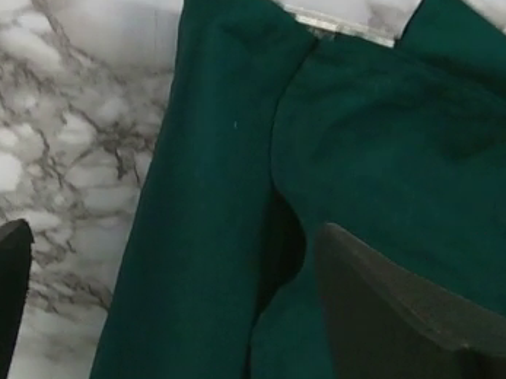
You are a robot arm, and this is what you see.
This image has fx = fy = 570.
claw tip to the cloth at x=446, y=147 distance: 0.249 m.
